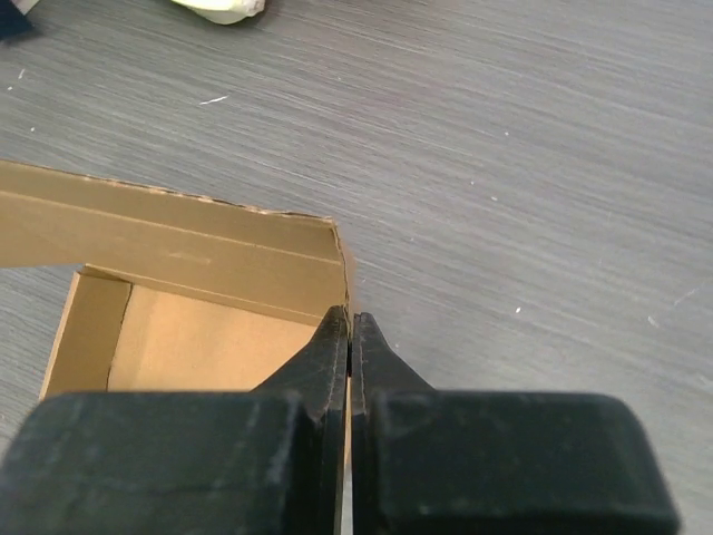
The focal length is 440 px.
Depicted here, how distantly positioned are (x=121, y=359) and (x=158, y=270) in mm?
109

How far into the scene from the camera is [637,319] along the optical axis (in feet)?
1.015

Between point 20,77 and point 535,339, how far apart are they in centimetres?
49.6

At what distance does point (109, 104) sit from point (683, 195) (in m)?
0.488

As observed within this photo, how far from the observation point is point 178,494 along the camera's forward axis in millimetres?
30

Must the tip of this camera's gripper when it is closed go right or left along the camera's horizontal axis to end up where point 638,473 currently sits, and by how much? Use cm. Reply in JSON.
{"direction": "right", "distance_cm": 2.3}

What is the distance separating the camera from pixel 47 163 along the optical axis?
14.31 inches

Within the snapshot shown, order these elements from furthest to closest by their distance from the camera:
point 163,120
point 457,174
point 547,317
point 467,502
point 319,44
point 319,44 > point 163,120 > point 457,174 > point 547,317 > point 467,502

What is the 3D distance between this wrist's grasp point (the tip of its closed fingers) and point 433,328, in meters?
0.172

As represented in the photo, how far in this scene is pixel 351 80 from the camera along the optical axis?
387 mm

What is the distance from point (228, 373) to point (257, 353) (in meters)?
0.023

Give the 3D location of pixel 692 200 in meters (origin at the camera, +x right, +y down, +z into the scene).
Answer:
(0.264, -0.053, 0.341)

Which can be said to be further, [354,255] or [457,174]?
[457,174]

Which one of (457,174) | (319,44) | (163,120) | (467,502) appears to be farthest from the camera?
(319,44)

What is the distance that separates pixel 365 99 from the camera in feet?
1.244

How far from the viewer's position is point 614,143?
0.359 m

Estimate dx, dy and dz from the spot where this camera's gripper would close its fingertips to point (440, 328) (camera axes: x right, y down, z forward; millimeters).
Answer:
(61, 25, 160)

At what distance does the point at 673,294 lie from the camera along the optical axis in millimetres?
315

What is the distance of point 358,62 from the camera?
0.393 metres

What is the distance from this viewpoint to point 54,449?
0.103ft

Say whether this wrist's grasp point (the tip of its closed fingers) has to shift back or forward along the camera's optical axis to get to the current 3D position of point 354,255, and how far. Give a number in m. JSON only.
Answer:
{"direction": "forward", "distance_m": 0.181}

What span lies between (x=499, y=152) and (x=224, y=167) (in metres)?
0.227

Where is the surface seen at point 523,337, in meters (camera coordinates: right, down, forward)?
(0.116, 0.049, 0.306)

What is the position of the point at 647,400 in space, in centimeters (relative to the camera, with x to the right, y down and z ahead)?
(19.5, 9.0, 29.0)

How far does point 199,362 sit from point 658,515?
301mm

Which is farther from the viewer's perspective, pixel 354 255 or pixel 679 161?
pixel 679 161

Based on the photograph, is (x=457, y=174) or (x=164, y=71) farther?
(x=164, y=71)
